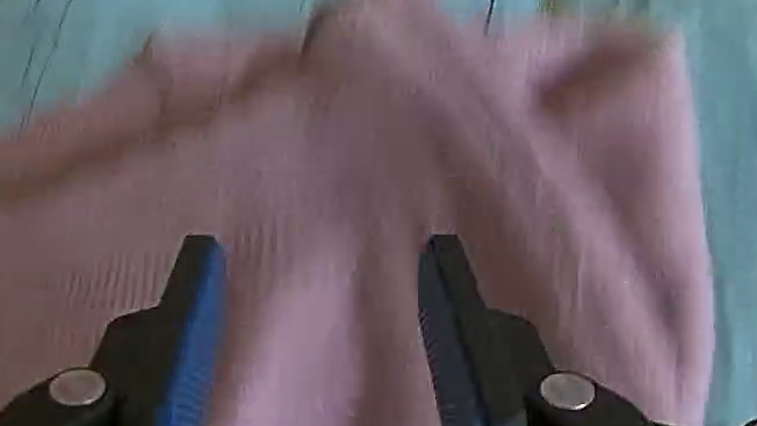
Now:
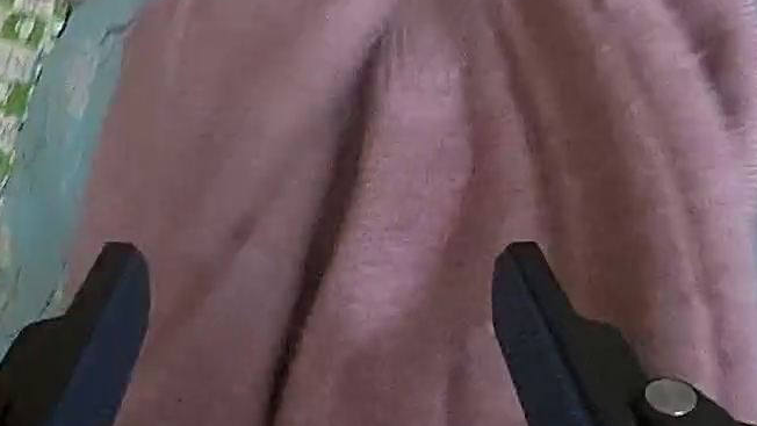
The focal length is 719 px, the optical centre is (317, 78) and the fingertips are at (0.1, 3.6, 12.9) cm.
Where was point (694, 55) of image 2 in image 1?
[647, 292]
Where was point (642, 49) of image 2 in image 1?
[591, 276]
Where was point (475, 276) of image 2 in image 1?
out of view
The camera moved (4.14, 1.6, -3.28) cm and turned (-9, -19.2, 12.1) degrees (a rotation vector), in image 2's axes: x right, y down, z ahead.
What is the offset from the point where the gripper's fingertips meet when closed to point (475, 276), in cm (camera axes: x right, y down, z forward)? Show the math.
In image 1: out of view, so can't triangulate
Estimated depth ≈ 17.3 cm
Right of the camera ≈ 4.0 cm
Down from the camera ≈ 5.0 cm
From the fingertips = (right, down, depth) - fingertips = (4.0, 5.0, 17.3) - (0.1, 3.6, 12.9) = (3.9, 1.4, 4.4) cm
Would closing now pinch that exact spot? no
